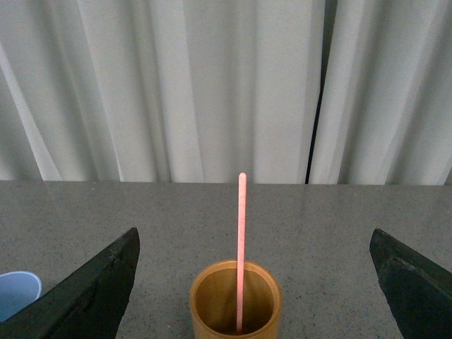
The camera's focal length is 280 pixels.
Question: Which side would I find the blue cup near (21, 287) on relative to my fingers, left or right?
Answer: Left

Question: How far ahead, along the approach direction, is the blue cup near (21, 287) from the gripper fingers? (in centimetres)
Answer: 11.8 cm

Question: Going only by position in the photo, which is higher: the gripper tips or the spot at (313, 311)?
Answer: The gripper tips

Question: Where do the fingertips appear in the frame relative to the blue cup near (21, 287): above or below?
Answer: Above

